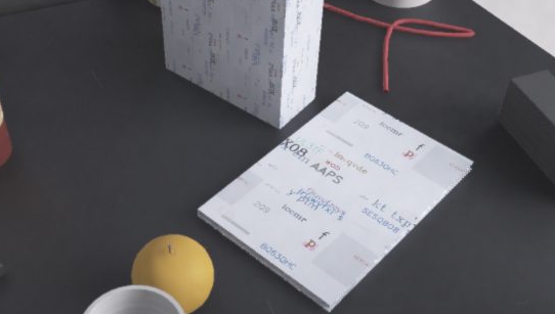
i need the depth for the spot at (508,151)
Give it in inches. Use a full sentence. -> The estimated depth of the spot at (508,151) from the camera is 29.9 inches.
Depth reading at the spot at (280,105), in inches? Use a full sentence. -> The spot at (280,105) appears at a camera distance of 29.4 inches.
Camera distance of the spot at (283,163), in inches? Use a full sentence. -> The distance from the camera to the spot at (283,163) comes out to 28.5 inches.
For this image, determine the depth of the spot at (426,199). Give it in inches. Use a full sentence. -> From the viewpoint of this photo, the spot at (426,199) is 27.6 inches away.
Let me check the distance from the spot at (508,151) to the spot at (426,199). Give it in inches. Use a full sentence. -> Between the spot at (508,151) and the spot at (426,199), the distance is 4.4 inches.
Give me the depth of the spot at (210,79). Give it in inches. Use a full sentence. -> From where the picture was taken, the spot at (210,79) is about 31.2 inches away.
